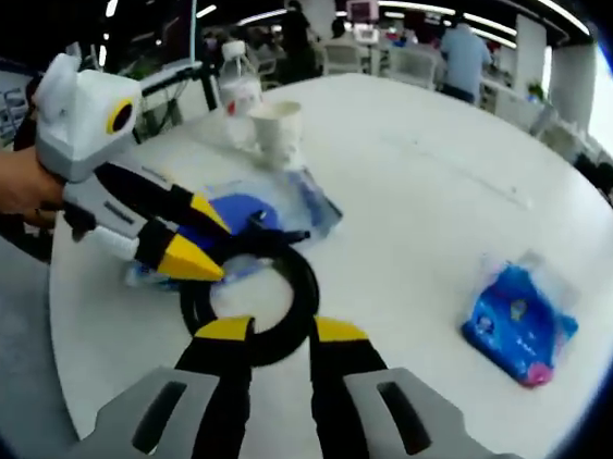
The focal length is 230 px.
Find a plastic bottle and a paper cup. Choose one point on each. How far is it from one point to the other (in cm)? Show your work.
Plastic bottle: at (238, 78), depth ≈ 28.2 cm
Paper cup: at (278, 120), depth ≈ 24.3 cm
Offset across the image ≈ 10.2 cm
Depth offset = 28.2 - 24.3 = 3.9 cm
Straight-line distance = √(offset across the image² + depth offset²) = √(10.2² + 3.9²) = 10.9 cm
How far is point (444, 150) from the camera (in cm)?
31.2
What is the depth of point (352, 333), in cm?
7.5
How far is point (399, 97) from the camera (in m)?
0.55
